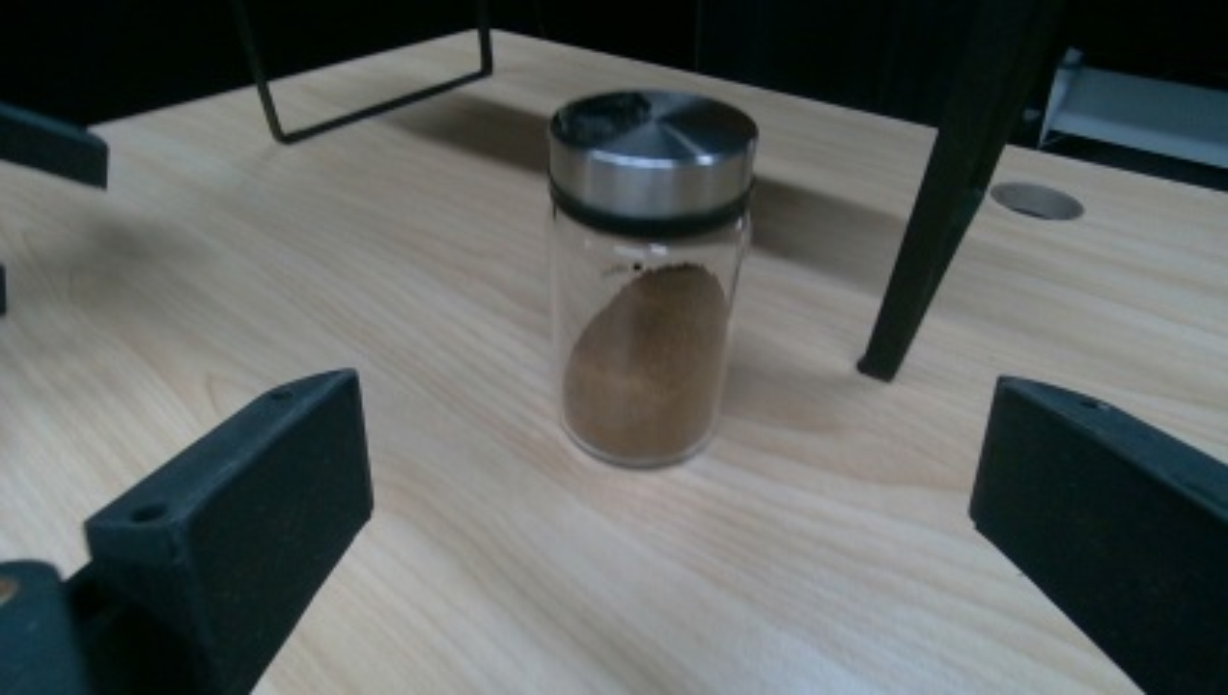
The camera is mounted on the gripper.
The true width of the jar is 0.045 m.
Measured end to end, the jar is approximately 0.096 m.
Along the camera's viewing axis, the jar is 0.132 m out.
